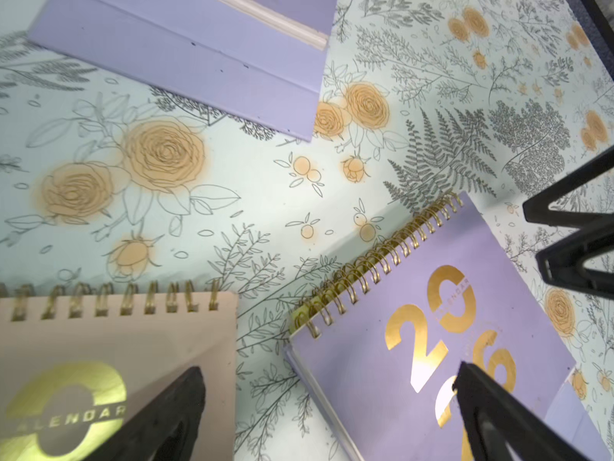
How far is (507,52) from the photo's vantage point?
293 mm

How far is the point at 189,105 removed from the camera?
0.532 ft

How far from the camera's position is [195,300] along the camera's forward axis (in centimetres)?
12.8

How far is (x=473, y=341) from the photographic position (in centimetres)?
14.2

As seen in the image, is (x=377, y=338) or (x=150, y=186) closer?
(x=377, y=338)

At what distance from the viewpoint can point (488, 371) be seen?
0.142m

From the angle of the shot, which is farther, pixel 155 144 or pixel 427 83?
pixel 427 83

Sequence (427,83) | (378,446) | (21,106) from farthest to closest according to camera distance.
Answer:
1. (427,83)
2. (21,106)
3. (378,446)

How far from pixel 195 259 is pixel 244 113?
90mm

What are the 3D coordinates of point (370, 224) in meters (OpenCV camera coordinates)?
(0.046, -0.004, 0.179)

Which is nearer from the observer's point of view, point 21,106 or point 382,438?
point 382,438

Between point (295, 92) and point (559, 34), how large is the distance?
1.493ft

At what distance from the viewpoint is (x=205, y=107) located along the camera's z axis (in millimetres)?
165

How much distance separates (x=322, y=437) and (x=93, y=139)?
0.188 m

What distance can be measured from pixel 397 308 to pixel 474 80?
0.259 meters

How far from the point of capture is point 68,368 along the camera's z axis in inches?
4.37

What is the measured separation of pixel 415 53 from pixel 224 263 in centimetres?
24.7

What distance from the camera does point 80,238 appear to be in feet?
0.431

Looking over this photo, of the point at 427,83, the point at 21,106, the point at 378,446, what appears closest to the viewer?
the point at 378,446

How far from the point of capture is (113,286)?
0.423 ft

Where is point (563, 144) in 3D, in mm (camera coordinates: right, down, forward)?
(305, -95, 282)

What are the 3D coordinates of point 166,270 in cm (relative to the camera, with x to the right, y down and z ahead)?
(-7.0, 1.9, 13.8)

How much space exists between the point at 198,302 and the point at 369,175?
135 millimetres
